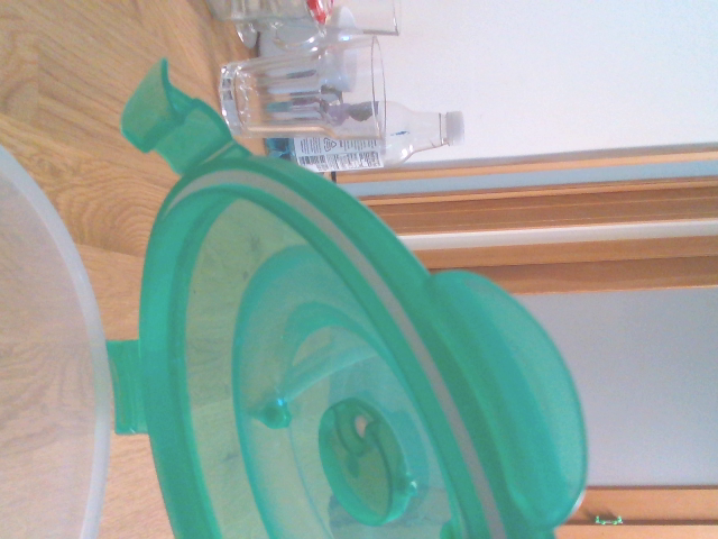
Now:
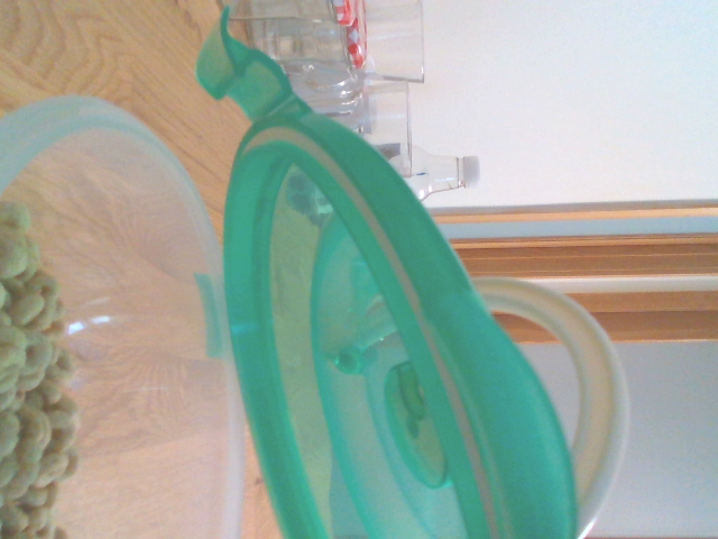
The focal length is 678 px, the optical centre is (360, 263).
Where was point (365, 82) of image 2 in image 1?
[338, 37]
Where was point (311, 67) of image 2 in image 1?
[278, 24]
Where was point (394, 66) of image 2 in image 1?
[367, 19]
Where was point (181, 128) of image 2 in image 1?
[109, 104]
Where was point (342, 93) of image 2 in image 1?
[311, 51]
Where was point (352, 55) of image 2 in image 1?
[313, 10]
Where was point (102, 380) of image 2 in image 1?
[7, 379]
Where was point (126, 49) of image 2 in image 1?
[28, 27]
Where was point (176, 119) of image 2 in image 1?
[103, 95]
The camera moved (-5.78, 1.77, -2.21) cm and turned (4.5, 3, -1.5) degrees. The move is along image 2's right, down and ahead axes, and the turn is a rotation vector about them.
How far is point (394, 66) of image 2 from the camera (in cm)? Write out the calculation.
Same point in image 1: (367, 19)
Lens distortion: small
Corrected for the turn = (367, 19) rotated by (-4.5, -3, 1.5) degrees = (337, 77)
Disparity in x = 337 - 394 = -57 px
Pixels from centre = 337 - 360 = -23 px
Depth = (focal length * move right - pixels from centre * move ahead) / disparity = (678 * (-5.78) - (-23) * (-2.21)) / (-57) = (-3918.84 - 50.83) / (-57) = -3969.67 / (-57) = 69.6 cm
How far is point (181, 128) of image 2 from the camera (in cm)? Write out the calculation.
Same point in image 1: (109, 104)
Lens distortion: small
Corrected for the turn = (109, 104) rotated by (-4.5, -3, 1.5) degrees = (76, 150)
Disparity in x = 76 - 181 = -105 px
Pixels from centre = 76 - 360 = -284 px
Depth = (focal length * move right - pixels from centre * move ahead) / disparity = (678 * (-5.78) - (-284) * (-2.21)) / (-105) = (-3918.84 - 627.64) / (-105) = -4546.48 / (-105) = 43.3 cm
